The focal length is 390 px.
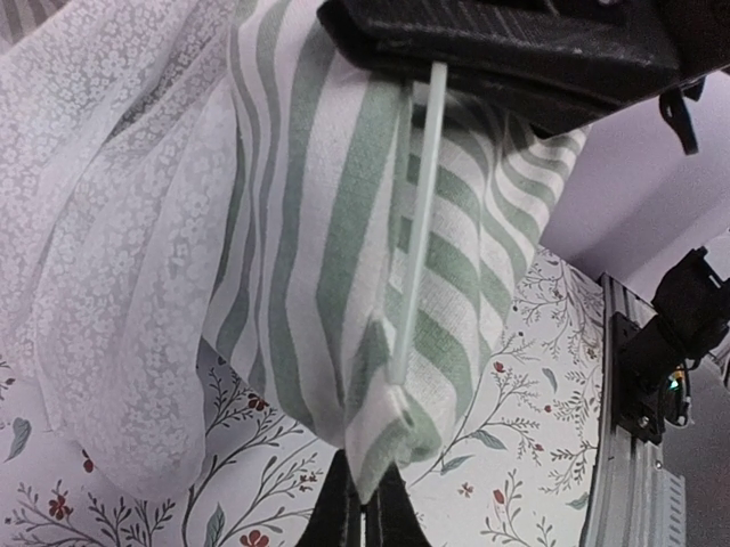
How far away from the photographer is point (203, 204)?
11.5cm

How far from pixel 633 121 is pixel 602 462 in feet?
1.431

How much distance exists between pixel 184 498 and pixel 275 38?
0.205 m

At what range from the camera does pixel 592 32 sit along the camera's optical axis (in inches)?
2.42

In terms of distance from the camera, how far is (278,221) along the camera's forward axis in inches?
3.24

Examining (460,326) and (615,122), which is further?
(615,122)

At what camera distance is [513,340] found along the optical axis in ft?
1.126

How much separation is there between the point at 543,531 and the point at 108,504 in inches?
10.32

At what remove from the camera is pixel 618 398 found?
1.025 ft

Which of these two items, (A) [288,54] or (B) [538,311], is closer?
(A) [288,54]

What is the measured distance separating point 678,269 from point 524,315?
17.2 centimetres

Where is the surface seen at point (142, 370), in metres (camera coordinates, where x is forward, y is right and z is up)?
(0.124, -0.081, -0.038)

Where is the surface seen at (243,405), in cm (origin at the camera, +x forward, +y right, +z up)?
(21.7, -7.1, -8.2)

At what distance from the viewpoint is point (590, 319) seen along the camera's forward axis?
419 mm

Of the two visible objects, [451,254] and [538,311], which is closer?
[451,254]

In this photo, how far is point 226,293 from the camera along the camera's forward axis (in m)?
0.120

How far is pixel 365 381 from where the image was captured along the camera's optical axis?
69mm
